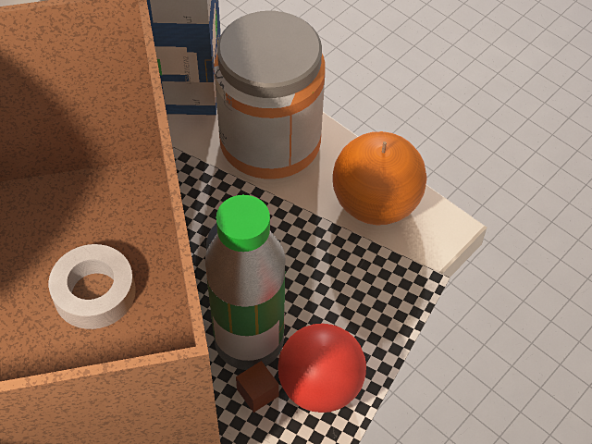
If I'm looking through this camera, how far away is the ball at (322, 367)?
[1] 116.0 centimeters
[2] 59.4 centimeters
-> [2]
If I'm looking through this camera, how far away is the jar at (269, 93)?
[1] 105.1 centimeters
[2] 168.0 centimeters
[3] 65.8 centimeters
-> [3]
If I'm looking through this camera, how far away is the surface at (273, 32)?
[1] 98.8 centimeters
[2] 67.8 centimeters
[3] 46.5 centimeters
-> [2]
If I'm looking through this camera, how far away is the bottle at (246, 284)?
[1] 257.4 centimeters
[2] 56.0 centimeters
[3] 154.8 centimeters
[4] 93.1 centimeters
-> [2]
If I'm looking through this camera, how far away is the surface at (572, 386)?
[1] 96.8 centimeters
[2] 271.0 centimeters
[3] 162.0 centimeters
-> [3]
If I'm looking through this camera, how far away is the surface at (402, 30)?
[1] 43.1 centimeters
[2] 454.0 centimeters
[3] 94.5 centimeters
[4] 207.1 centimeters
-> [4]
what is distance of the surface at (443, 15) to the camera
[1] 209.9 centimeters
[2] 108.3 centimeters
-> [1]
